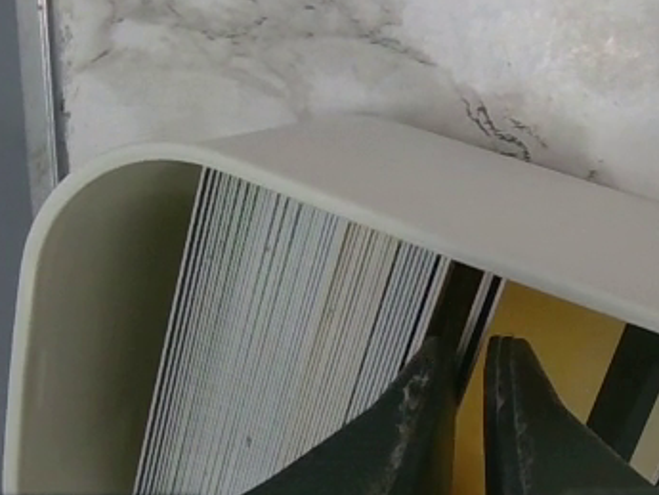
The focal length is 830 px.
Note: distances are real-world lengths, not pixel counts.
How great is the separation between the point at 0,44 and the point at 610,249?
8.11 inches

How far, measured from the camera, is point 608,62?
0.177m

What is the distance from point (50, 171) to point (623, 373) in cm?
17.7

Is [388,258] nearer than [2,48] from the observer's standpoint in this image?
Yes

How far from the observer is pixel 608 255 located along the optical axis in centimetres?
12.9

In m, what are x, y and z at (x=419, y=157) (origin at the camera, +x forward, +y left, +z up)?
(0.165, -0.018, 0.018)

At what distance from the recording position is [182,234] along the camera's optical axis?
6.53 inches

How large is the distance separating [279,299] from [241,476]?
39mm

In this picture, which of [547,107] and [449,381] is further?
[547,107]

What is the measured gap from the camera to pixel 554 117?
0.185 m

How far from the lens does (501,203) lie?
14.5 cm

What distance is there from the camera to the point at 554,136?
0.186 metres

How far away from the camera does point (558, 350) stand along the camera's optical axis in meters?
0.171

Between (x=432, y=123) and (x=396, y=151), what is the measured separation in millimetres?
37

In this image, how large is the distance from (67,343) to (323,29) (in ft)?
0.305

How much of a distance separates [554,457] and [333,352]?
0.242ft

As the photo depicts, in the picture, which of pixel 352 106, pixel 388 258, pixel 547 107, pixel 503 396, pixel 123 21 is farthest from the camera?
pixel 123 21

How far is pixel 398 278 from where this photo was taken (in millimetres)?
146

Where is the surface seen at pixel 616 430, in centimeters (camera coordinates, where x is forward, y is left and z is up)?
(17.0, -6.1, -4.0)

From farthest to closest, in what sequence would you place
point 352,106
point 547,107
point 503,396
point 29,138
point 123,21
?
point 29,138 → point 123,21 → point 352,106 → point 547,107 → point 503,396

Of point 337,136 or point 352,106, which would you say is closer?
point 337,136

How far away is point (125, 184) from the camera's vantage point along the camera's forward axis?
0.148 metres

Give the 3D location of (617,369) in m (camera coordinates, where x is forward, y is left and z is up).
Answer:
(0.167, -0.061, -0.026)
